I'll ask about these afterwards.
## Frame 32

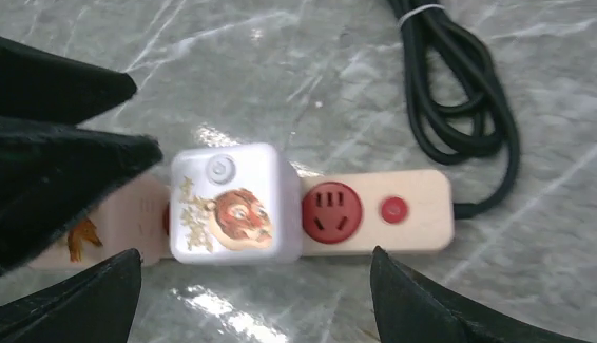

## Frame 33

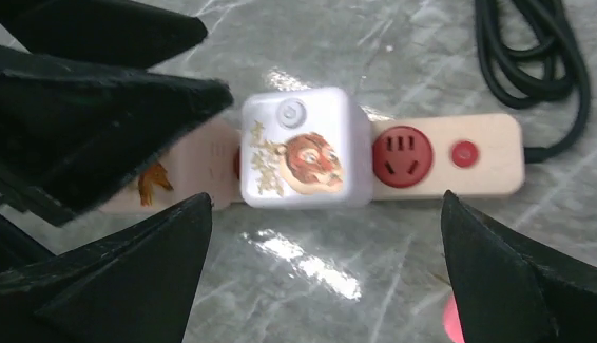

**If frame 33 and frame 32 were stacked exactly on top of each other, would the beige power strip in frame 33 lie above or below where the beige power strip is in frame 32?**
Above

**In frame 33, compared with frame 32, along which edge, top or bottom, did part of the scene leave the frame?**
Top

